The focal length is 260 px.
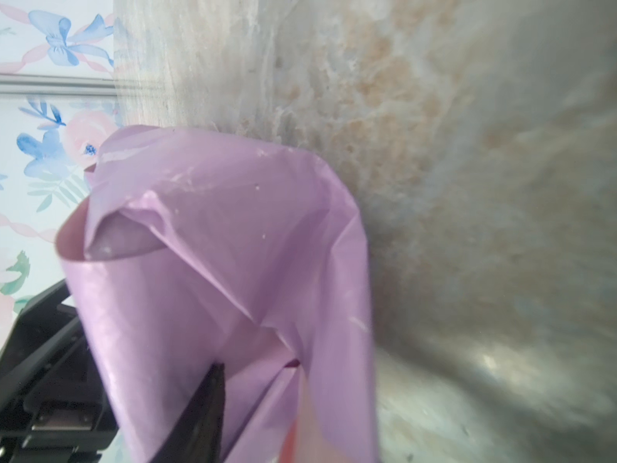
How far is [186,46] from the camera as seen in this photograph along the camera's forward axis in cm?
19.1

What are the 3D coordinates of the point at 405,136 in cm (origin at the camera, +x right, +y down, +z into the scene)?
(2.8, -2.7, 8.4)

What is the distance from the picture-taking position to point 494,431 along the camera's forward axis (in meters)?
0.083

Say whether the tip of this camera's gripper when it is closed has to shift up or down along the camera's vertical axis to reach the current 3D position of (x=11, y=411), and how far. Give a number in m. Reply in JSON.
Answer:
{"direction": "down", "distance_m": 0.031}

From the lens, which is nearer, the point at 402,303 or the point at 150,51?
the point at 402,303

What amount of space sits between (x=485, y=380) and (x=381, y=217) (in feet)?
0.169

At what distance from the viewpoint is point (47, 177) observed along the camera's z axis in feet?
1.670

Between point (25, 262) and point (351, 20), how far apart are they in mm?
742

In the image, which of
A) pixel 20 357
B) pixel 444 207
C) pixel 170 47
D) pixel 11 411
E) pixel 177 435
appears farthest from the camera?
pixel 170 47

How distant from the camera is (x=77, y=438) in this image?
122mm

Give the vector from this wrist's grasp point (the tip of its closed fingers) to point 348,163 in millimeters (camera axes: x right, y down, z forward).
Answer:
(31, -74, 8)

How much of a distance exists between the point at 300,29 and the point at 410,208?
7.9 centimetres

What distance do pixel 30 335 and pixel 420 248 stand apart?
9.35 inches

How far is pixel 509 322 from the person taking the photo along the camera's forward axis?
0.075 metres

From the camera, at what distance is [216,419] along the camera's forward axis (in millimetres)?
73

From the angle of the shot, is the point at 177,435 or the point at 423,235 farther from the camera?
the point at 423,235

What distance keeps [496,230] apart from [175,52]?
0.258 m

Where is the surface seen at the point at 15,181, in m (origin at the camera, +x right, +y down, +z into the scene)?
(-0.645, -0.103, 0.472)

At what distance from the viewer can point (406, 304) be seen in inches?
3.75

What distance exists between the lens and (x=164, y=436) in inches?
2.81

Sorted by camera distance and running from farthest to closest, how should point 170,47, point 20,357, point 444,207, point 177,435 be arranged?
point 170,47, point 20,357, point 444,207, point 177,435

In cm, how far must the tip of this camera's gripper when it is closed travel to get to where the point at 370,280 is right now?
5.3

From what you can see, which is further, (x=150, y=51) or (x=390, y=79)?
(x=150, y=51)

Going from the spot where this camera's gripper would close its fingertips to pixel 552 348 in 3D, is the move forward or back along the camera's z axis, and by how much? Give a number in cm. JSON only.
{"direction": "back", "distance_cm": 2.3}

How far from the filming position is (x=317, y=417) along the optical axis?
0.077 metres

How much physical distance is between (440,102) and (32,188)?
77.7cm

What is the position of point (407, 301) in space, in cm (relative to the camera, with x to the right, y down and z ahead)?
(3.3, 2.2, 9.5)
